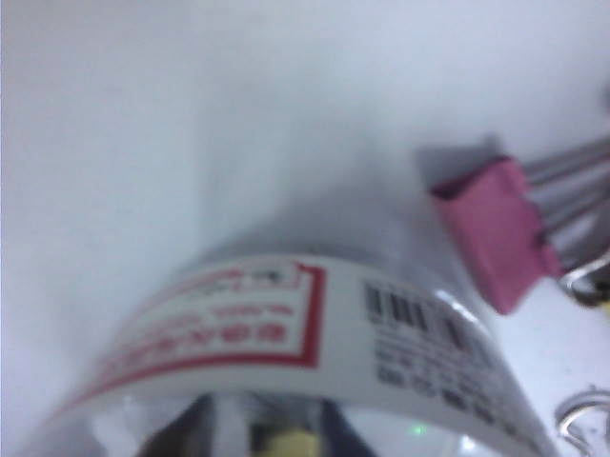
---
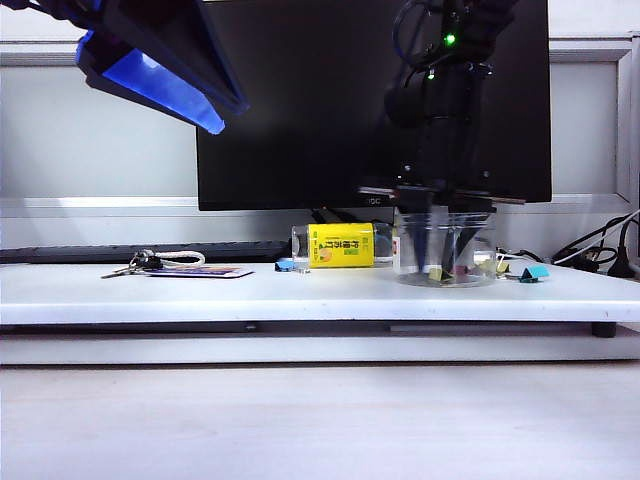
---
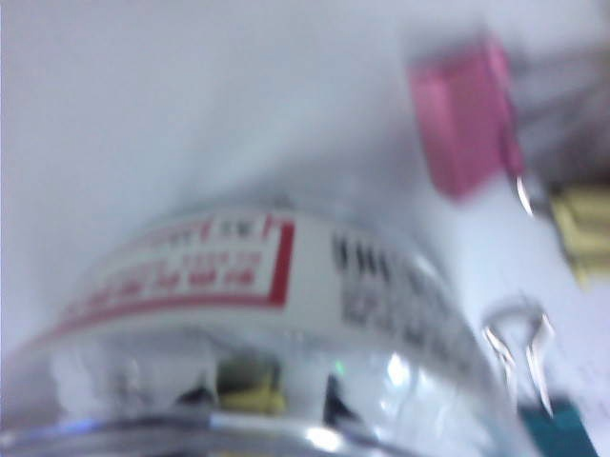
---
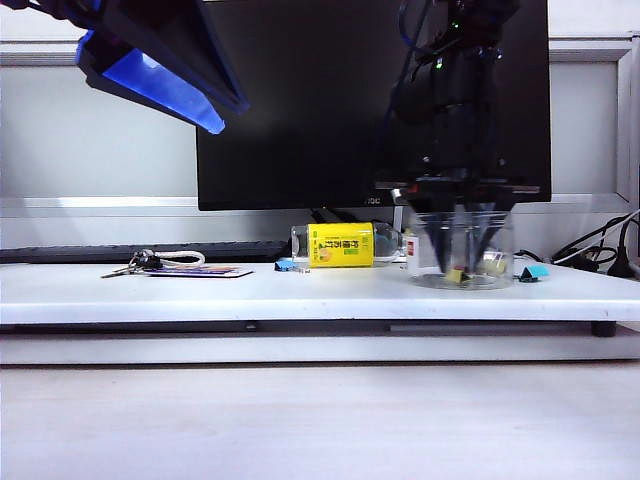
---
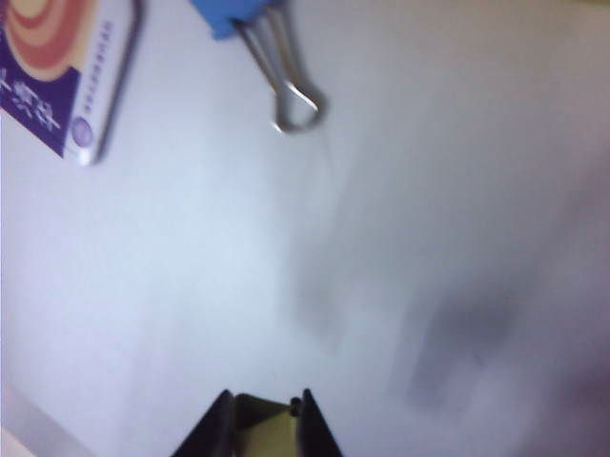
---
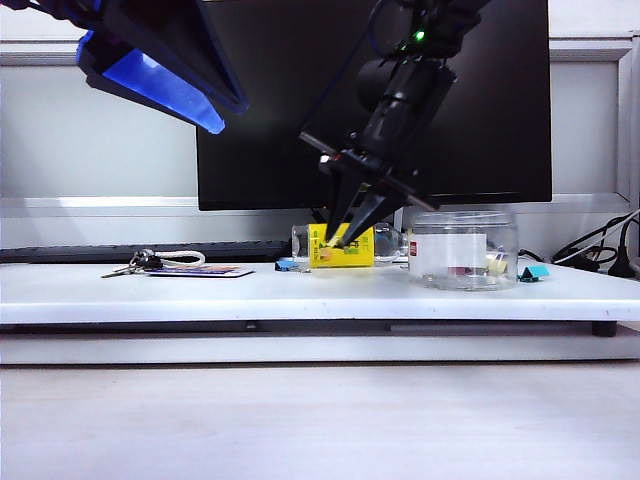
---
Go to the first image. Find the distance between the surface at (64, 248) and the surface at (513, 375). 10.5 centimetres
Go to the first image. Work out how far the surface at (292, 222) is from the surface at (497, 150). 4.2 centimetres
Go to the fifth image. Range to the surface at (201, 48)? 13.5 centimetres
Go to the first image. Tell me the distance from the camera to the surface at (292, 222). 9.1 centimetres
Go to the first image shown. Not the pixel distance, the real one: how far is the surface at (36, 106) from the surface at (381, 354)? 8.3 centimetres
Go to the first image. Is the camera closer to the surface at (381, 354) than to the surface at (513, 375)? Yes
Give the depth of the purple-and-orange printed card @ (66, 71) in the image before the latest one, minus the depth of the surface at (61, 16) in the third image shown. 8.0 centimetres
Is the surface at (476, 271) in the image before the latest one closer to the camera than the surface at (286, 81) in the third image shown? No
